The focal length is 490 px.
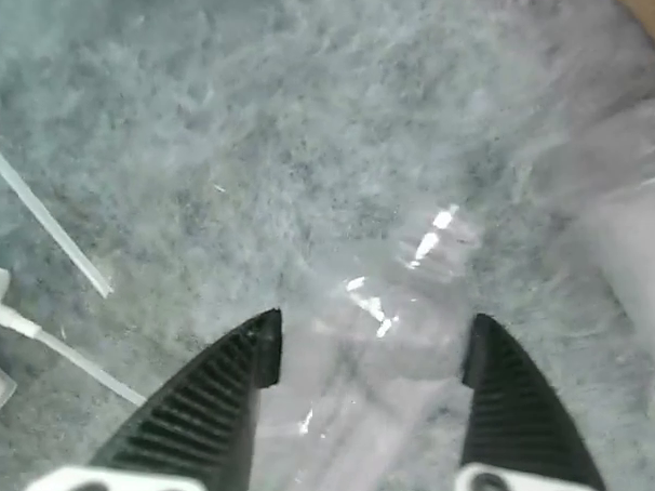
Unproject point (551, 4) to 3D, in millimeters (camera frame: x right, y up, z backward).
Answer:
(57, 62, -124)

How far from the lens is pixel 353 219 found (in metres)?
0.15

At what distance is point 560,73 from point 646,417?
13.0cm

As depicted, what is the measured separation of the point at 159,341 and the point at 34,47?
9.3cm

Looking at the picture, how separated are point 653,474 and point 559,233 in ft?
0.38

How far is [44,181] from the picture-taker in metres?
0.14

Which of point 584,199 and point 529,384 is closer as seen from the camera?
point 529,384

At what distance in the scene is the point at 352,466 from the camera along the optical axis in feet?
0.61

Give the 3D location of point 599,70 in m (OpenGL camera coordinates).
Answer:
(0.073, 0.047, -0.130)

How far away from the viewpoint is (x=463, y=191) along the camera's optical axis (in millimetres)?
143

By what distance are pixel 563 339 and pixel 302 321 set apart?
88mm

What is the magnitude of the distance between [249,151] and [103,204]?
47 millimetres

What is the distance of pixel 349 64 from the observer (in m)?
0.13

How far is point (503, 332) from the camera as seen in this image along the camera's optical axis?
0.12 m

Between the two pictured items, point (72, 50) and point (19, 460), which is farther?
point (19, 460)

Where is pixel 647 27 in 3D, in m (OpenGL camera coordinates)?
(0.083, 0.056, -0.124)

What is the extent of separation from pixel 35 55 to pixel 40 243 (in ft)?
0.18

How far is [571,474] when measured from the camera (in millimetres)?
79

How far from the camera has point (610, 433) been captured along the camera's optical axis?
178 millimetres

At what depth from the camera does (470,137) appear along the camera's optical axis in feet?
0.45
